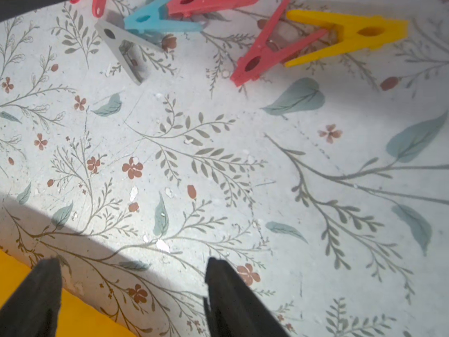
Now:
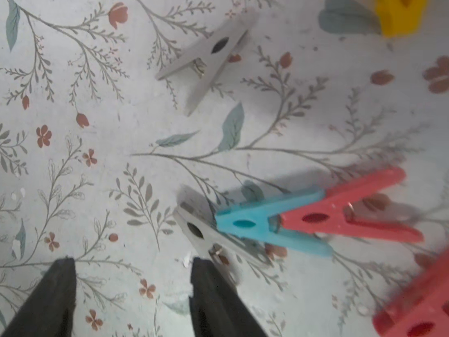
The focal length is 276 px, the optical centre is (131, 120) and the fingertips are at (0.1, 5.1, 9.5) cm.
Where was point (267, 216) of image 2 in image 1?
[157, 7]
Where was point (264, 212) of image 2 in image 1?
[156, 5]
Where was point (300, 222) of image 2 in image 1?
[179, 6]
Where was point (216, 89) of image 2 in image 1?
out of view
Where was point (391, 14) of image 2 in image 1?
out of view
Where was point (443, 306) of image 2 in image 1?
[266, 42]
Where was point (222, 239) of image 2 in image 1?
[128, 35]
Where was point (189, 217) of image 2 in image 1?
[106, 24]
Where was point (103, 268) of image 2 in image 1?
[47, 95]
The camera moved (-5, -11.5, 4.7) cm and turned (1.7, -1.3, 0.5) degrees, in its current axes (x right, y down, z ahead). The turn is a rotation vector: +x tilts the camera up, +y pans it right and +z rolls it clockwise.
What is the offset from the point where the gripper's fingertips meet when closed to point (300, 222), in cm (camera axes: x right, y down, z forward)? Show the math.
Same point in image 1: (179, 6)
Lens distortion: small
Corrected for the turn = (179, 6) rotated by (-1.7, 1.3, -0.5) degrees = (184, 15)
Shift in y = 15 − 222 = -207 px
Pixels from centre = 15 − 120 = -105 px
Depth = (focal length × move down − pixels from centre × move ahead) ÷ shift = (276 × (-11.5) − (-105) × 4.7) ÷ (-207) = (-3174 − (-493.5)) ÷ (-207) = -2680.5 ÷ (-207) = 12.9 cm
Right of the camera ≈ 7.9 cm
Down from the camera ≈ 4.5 cm
Offset = (right, down, depth) − fingertips = (7.9, 4.5, 12.9) − (0.1, 5.1, 9.5) = (7.8, -0.6, 3.4) cm
If I closed now, would that point be between the fingertips? no
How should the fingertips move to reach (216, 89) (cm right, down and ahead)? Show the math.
Same point in image 1: out of view, so can't triangulate
Depth ≈ 16.5 cm
Right of the camera = (x − centre x) × depth ÷ focal length = (216 − 131) × 16.5 ÷ 276 = 5.1 cm
Down from the camera = (y − centre y) × depth ÷ focal length = (89 − 120) × 16.5 ÷ 276 = -1.9 cm
Offset = (right, down, depth) − fingertips = (5.1, -1.9, 16.5) − (0.1, 5.1, 9.5) = (5.0, -7.0, 7.0) cm
If I closed now, would that point be between the fingertips? no
